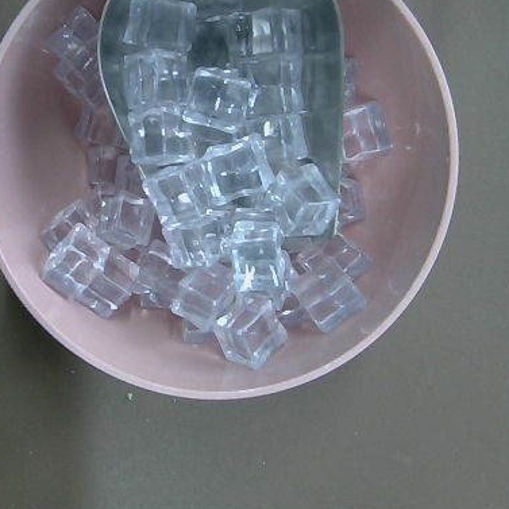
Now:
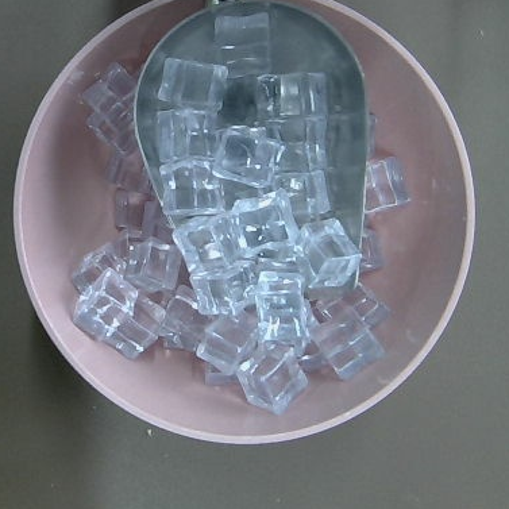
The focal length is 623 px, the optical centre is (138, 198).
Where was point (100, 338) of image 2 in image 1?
[72, 296]
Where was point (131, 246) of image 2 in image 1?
[103, 202]
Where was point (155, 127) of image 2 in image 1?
[123, 73]
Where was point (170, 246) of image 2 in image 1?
[143, 200]
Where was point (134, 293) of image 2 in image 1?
[106, 249]
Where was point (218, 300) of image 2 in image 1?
[192, 253]
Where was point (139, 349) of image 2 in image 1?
[113, 307]
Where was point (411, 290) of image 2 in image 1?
[394, 240]
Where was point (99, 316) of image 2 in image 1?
[70, 273]
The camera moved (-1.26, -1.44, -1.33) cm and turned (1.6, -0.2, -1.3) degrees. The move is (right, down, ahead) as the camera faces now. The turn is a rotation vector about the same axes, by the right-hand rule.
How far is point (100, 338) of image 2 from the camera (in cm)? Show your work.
Match in image 1: (72, 296)
Lens distortion: small
Without the rotation = (72, 296) rotated by (-1.6, 0.2, 1.3) degrees = (71, 312)
Shift in x = 71 - 100 = -29 px
Pixels from centre = 71 - 138 = -67 px
Depth = (focal length * move right - pixels from centre * move ahead) / shift = (623 * (-1.26) - (-67) * (-1.33)) / (-29) = (-784.98 - 89.11) / (-29) = -874.09 / (-29) = 30.1 cm
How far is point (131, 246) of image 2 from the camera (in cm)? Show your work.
Match in image 1: (103, 202)
Lens distortion: small
Without the rotation = (103, 202) rotated by (-1.6, 0.2, 1.3) degrees = (105, 219)
Shift in y = 219 - 246 = -27 px
Pixels from centre = 219 - 198 = 21 px
Depth = (focal length * move down - pixels from centre * move ahead) / shift = (623 * (-1.44) - 21 * (-1.33)) / (-27) = (-897.12 - (-27.93)) / (-27) = -869.19 / (-27) = 32.2 cm
